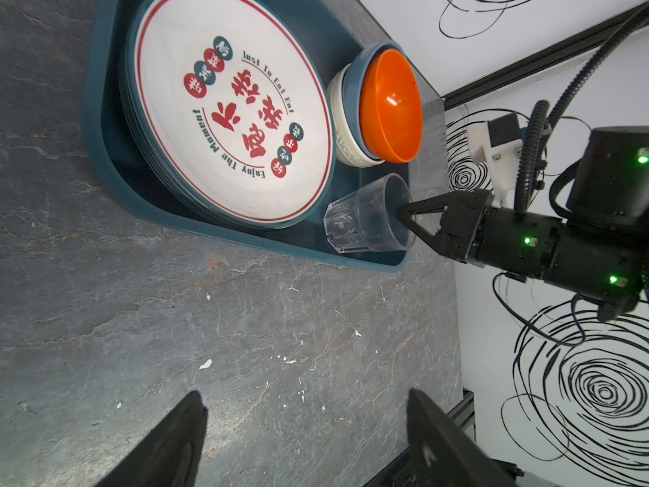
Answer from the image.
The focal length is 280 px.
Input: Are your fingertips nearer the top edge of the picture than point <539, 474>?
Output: yes
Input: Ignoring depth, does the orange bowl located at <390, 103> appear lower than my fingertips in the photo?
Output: no
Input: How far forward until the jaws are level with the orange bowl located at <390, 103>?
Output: 31.3 centimetres
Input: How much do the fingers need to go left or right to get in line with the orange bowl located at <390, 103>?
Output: right: 10.7 centimetres
